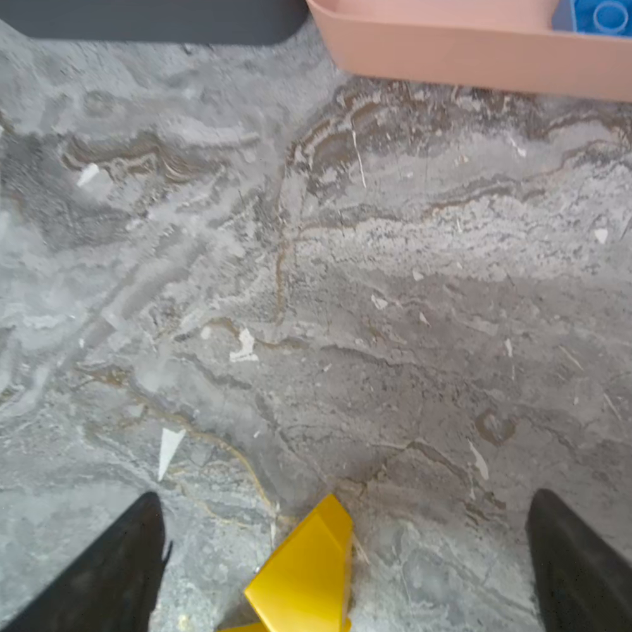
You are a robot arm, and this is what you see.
Compared with the jaws, the yellow lego @ <295, 592> is further to the left in the image.
best vertical move in the frame to get away from the yellow lego @ <295, 592>: up
